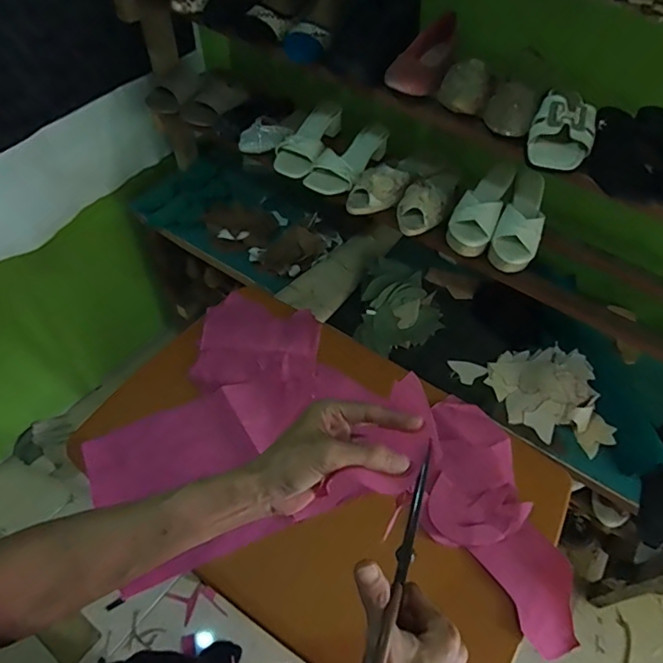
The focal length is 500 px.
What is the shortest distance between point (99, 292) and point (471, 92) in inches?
45.44

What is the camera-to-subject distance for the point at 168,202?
138.0cm

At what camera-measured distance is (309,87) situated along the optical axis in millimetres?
1241

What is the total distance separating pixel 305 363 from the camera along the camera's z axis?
94.4 cm

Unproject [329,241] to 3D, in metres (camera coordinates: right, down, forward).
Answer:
(-0.004, -0.227, 1.267)

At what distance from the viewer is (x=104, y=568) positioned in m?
0.396

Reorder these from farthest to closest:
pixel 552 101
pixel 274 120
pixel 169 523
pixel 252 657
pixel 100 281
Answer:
pixel 100 281
pixel 252 657
pixel 274 120
pixel 552 101
pixel 169 523

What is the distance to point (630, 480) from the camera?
0.952 metres

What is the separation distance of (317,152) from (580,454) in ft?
2.686

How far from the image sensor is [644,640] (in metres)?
1.346

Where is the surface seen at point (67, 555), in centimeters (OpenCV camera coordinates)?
(-20.5, 17.4, 39.1)

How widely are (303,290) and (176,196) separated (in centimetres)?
51.0

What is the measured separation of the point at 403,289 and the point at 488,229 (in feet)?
0.877

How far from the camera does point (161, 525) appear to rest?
0.406 m

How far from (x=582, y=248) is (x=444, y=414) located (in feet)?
1.694

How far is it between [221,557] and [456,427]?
0.445 metres

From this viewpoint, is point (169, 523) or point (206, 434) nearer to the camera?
point (169, 523)

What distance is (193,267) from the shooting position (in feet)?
4.995

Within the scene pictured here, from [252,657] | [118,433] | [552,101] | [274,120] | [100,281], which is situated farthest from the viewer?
[100,281]

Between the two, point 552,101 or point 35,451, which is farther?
point 35,451

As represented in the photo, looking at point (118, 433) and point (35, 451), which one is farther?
point (35, 451)

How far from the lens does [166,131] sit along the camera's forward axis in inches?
56.35

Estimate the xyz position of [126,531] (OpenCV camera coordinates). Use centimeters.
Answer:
(-16.3, 15.9, 40.1)
